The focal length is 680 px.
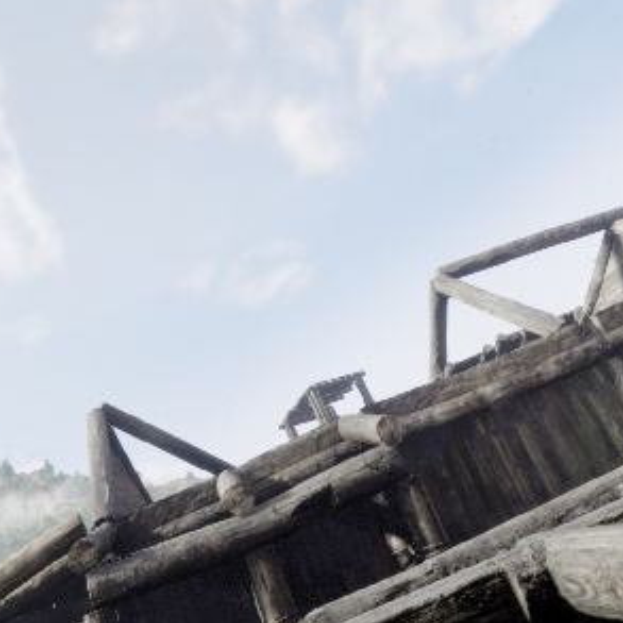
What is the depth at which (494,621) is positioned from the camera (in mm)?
3301

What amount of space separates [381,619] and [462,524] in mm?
8388

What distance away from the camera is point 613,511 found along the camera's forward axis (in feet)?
11.9

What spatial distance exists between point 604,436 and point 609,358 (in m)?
1.46

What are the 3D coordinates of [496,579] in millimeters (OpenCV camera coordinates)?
(948, 1393, 3372)

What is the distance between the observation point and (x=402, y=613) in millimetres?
3249

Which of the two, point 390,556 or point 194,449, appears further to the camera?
point 194,449

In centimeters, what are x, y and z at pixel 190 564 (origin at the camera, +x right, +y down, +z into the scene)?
(-160, 335, 843)

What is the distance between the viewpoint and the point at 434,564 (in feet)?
17.8

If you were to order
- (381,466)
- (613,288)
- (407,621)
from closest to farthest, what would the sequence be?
(407,621), (381,466), (613,288)

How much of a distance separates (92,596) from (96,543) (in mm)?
723

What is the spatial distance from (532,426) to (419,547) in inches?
159

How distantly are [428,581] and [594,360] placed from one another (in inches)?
323

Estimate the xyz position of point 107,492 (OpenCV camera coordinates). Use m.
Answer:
(-3.80, 3.40, 12.03)

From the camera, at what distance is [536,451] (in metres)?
11.7

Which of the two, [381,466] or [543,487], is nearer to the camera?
[381,466]

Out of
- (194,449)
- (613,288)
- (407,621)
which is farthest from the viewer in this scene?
(613,288)

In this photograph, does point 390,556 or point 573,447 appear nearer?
point 390,556

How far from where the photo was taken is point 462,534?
434 inches

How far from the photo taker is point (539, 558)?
3.41m

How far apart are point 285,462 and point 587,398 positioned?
5431 millimetres

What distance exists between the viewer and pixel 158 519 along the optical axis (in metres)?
10.7

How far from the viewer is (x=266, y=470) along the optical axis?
1120 cm
